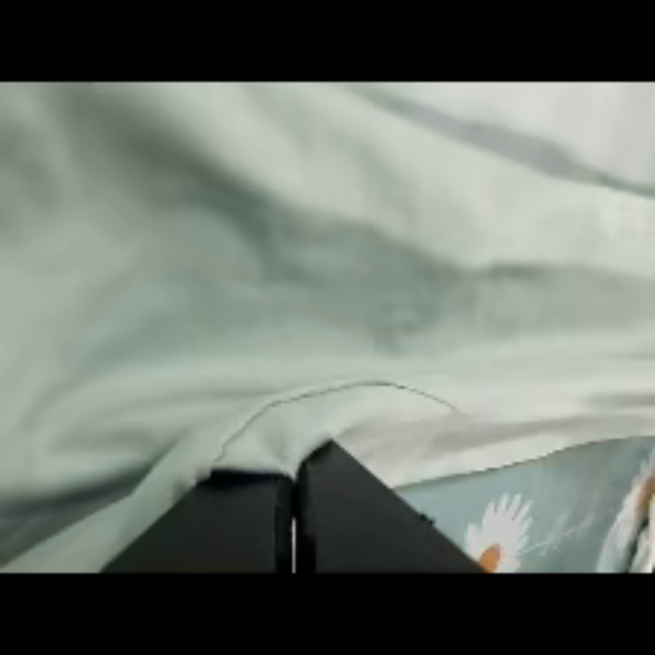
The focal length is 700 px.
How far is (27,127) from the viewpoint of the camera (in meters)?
0.208

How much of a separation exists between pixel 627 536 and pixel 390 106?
57.9cm

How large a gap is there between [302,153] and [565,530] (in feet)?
1.476

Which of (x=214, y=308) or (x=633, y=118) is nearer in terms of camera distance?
(x=214, y=308)

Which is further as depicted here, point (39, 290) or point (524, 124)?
point (524, 124)

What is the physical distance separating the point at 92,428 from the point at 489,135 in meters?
0.247

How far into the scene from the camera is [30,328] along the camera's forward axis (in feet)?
0.743

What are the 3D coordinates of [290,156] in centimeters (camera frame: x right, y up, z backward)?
(-0.6, 7.2, -27.6)

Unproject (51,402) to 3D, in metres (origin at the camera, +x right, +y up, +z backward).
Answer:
(-0.086, -0.021, -0.237)

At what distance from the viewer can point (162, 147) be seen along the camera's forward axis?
238mm

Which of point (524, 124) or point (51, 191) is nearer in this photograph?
point (51, 191)

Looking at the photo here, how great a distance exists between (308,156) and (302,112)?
17 mm

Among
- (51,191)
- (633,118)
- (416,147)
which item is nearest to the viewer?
(51,191)

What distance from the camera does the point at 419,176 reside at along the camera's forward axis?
0.333 metres

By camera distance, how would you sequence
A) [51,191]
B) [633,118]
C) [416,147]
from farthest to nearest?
1. [633,118]
2. [416,147]
3. [51,191]

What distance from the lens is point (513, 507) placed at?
51.3cm

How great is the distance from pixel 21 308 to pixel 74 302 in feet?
0.064

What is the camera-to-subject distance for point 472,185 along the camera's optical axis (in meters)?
0.362

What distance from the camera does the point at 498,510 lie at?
0.499m

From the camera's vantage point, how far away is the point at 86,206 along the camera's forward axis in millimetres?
231

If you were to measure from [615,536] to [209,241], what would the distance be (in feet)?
1.908

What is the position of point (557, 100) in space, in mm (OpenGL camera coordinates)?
(143, 135, -398)

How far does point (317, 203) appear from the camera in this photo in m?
0.293
